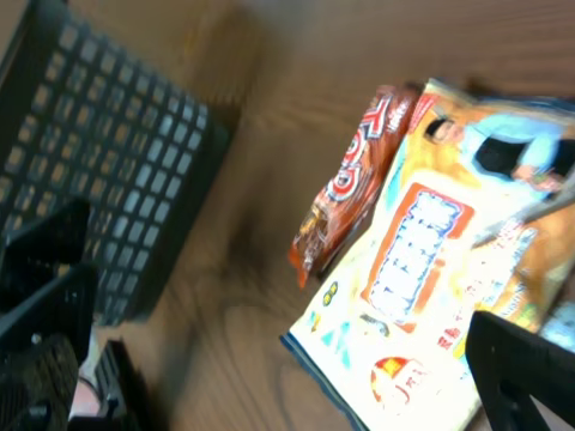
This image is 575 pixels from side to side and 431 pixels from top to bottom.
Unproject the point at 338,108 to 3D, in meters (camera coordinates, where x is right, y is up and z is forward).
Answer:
(0.050, 0.108, 0.396)

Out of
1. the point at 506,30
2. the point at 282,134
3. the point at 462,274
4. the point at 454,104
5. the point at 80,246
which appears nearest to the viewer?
the point at 462,274

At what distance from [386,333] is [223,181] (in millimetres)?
348

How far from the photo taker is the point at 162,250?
52.9 centimetres

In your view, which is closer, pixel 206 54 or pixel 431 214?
pixel 431 214

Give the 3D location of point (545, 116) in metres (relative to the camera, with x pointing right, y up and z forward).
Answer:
(0.131, 0.050, 0.206)

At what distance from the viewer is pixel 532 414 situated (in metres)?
0.077

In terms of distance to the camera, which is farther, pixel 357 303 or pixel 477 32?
pixel 477 32

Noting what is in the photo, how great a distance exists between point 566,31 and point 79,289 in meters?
0.360

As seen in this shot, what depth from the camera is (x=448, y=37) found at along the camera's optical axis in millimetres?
322

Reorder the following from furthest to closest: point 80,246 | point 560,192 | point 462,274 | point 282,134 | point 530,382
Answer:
point 282,134, point 80,246, point 462,274, point 560,192, point 530,382

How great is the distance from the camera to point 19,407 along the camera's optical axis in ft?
0.225

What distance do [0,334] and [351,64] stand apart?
0.385m

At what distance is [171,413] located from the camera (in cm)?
42.8

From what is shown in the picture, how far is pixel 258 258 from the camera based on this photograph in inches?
16.08

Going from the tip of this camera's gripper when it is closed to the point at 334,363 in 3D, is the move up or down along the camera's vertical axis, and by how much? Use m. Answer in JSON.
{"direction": "down", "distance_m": 0.062}

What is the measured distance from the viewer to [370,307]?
247 mm

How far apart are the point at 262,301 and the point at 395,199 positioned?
7.36 inches

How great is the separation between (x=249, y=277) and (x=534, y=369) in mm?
346

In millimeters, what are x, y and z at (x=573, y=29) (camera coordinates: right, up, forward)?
(175, 114, 250)

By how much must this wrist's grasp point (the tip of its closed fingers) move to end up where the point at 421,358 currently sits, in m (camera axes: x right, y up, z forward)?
(0.080, -0.044, 0.123)

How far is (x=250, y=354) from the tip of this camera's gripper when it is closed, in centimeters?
28.8

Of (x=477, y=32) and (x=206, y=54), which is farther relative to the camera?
(x=206, y=54)

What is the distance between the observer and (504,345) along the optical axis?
0.080 m

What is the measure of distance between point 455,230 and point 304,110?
0.271 metres

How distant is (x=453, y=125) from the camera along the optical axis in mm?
232

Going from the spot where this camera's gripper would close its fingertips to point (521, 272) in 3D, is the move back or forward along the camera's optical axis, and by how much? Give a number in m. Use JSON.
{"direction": "forward", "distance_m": 0.098}
